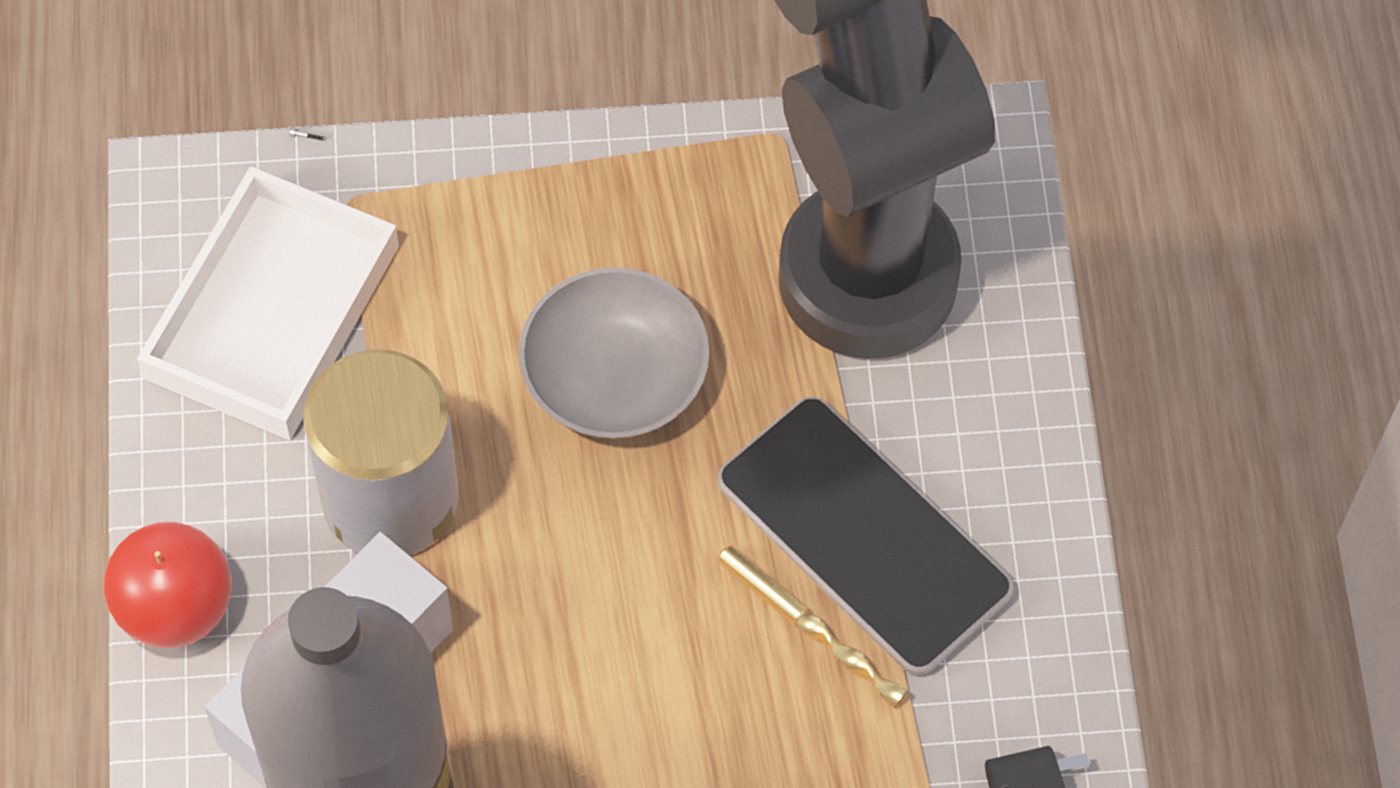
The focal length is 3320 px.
> Say the depth of the phone at (x=865, y=535). (in feet)
5.8 feet
> How far from the camera would you say the tray at (x=268, y=302) is (feet)?
6.0 feet
> Compared with the can at (x=382, y=450), is pixel (x=105, y=392) closer to the camera?
no
> Quick one: depth of pixel (x=927, y=184) (feet)?
5.6 feet
> Distance, the phone at (x=865, y=535) to the bowl at (x=613, y=352) (feet)?
0.6 feet
> In terms of depth, which comes first from the camera: pixel (x=808, y=171) or pixel (x=103, y=741)?
pixel (x=808, y=171)
> How far is pixel (x=818, y=516) from where the picture was taken (feet)?
5.8 feet
> Please give distance of the tray at (x=268, y=302) from the can at (x=382, y=450). (in feet)
0.6 feet
